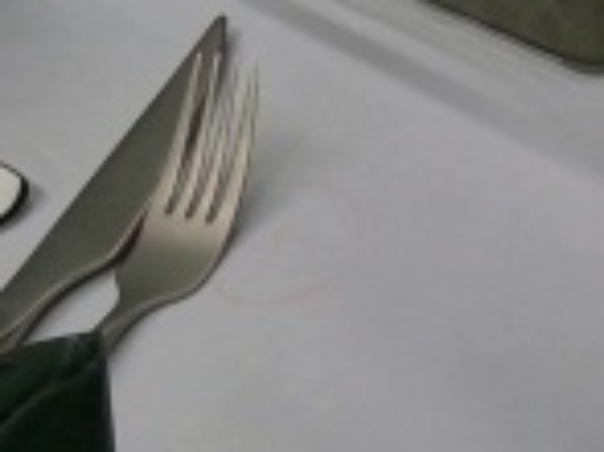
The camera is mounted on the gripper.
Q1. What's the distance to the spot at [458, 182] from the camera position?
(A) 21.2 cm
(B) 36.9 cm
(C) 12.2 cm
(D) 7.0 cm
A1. (A) 21.2 cm

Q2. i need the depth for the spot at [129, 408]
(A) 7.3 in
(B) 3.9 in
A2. (A) 7.3 in

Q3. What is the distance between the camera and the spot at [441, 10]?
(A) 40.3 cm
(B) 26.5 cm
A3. (B) 26.5 cm

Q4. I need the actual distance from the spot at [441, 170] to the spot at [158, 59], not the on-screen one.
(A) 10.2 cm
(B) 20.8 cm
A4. (A) 10.2 cm

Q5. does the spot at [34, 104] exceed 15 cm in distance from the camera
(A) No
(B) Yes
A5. (B) Yes

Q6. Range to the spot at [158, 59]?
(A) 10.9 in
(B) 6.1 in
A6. (A) 10.9 in

